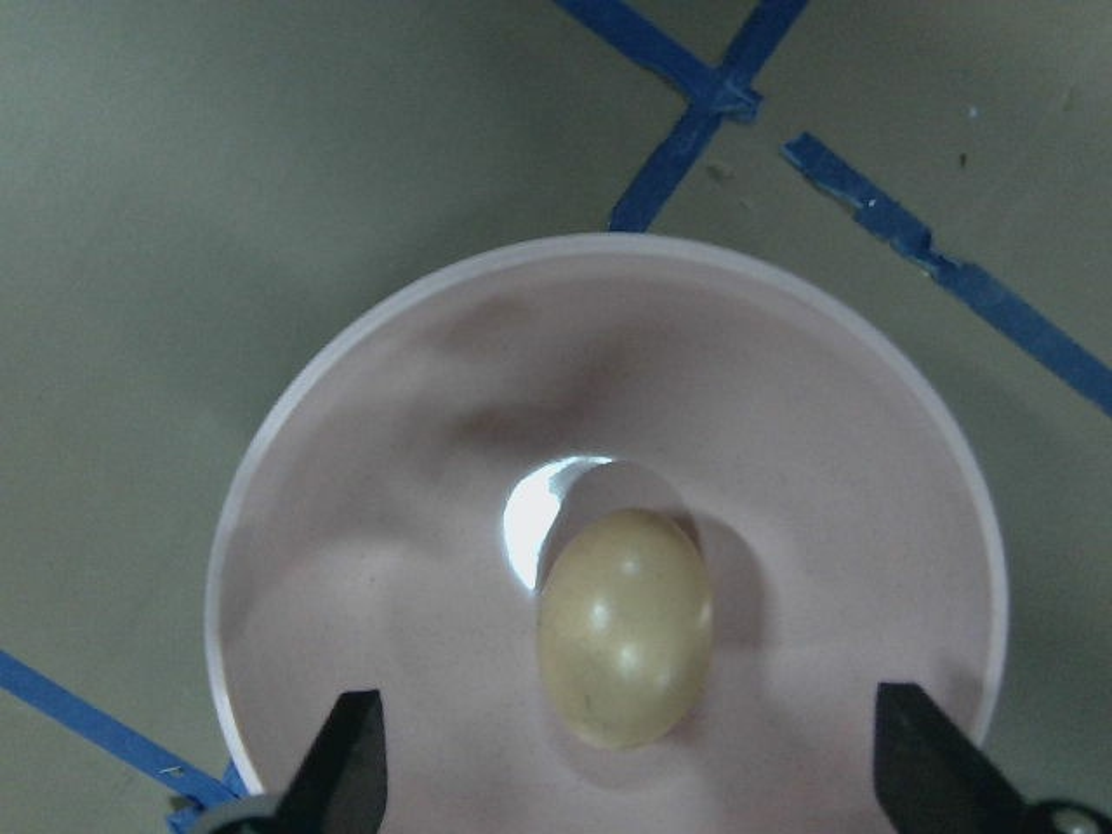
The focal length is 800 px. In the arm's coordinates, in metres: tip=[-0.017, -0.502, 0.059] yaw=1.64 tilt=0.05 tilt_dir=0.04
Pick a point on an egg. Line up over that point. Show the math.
Egg: at (622, 621)
Going straight down, the gripper lands at: (616, 661)
Offset right in the picture ≈ 0.002 m
Offset up in the picture ≈ 0.009 m
Picture right, in the arm's axes = (cos(yaw), sin(yaw)) = (cos(1.64), sin(1.64)) = (-0.069, 0.998)
Picture up, in the arm's axes = (-sin(yaw), cos(yaw)) = (-0.998, -0.069)
Move = offset right × picture right + offset up × picture up = 0.002 × (-0.069, 0.998) + 0.009 × (-0.998, -0.069) = (-0.009, 0.001) m
Goal = tip + move = (-0.017, -0.502) + (-0.009, 0.001) = (-0.026, -0.501) m
Distance to move = √((-0.009)² + 0.001²) = 0.009 m
Lined up before moving (within 0.02 m)? 0.009 < 0.02, so yes
